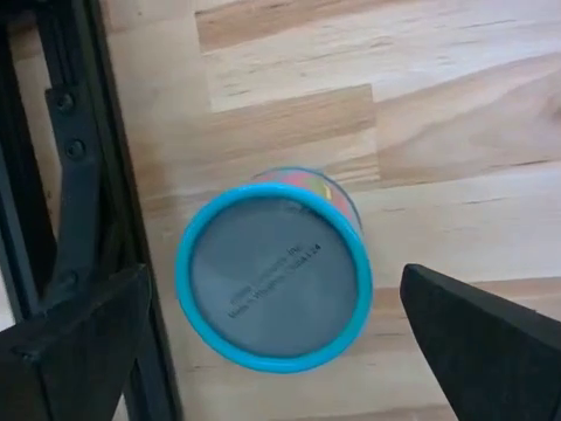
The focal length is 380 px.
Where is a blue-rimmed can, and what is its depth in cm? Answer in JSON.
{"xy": [274, 281], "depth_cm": 12.4}
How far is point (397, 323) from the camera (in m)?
0.17
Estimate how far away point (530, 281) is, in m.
0.16
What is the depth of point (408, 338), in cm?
17.4
